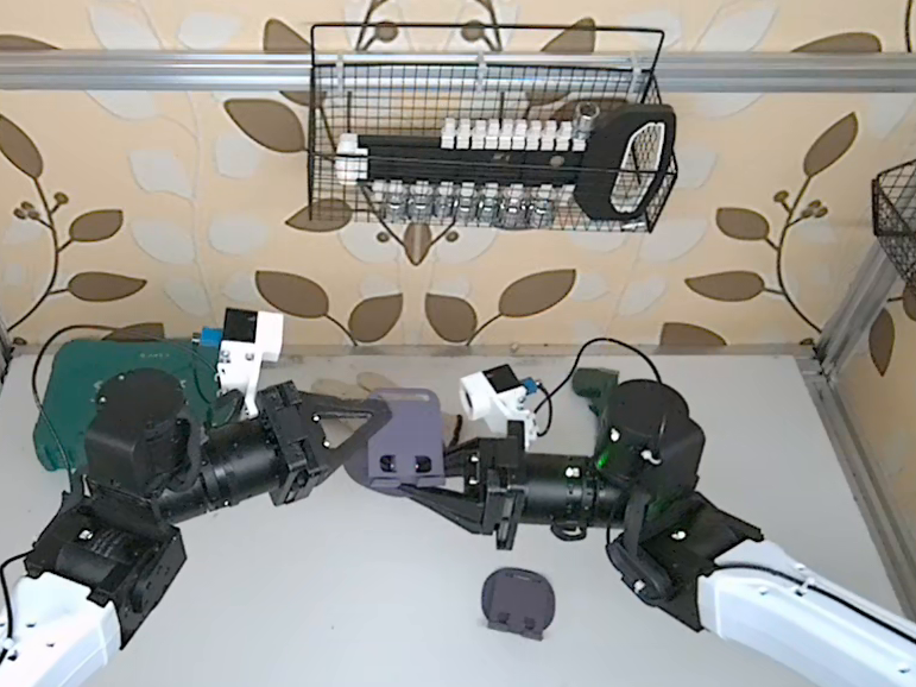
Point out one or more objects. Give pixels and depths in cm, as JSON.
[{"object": "socket set in basket", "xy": [612, 161], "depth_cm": 84.7}]
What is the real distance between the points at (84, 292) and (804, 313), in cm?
99.5
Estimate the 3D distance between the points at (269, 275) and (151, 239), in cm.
15.8
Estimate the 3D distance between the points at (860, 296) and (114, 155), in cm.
97.5
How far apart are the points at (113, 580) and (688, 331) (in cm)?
96.1
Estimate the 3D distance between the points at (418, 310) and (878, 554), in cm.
64.1
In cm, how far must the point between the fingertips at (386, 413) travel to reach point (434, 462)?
5.3
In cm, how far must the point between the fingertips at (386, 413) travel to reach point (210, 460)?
14.7
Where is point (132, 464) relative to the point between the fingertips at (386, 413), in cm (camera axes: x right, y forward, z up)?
-16.1, -14.2, -3.5
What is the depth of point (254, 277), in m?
1.17
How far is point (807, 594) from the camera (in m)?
0.55
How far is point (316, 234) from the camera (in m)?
1.11
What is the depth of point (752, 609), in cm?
56.4
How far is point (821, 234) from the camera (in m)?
1.11
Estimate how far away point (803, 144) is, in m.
1.03
